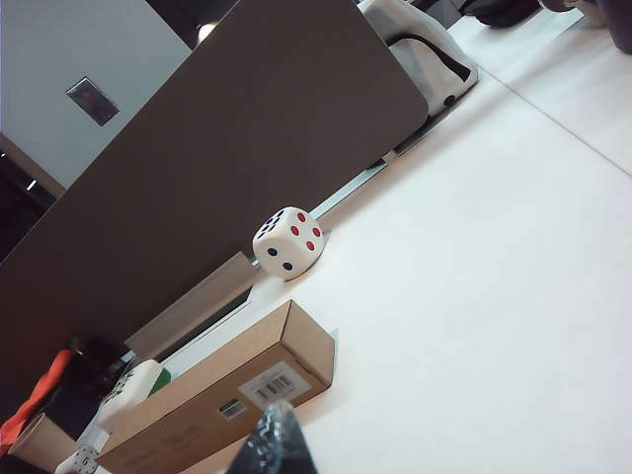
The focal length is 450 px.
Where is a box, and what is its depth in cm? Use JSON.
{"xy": [281, 357], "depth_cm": 39.7}
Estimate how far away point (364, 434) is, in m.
0.333
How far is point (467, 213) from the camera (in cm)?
46.4
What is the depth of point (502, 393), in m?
0.276
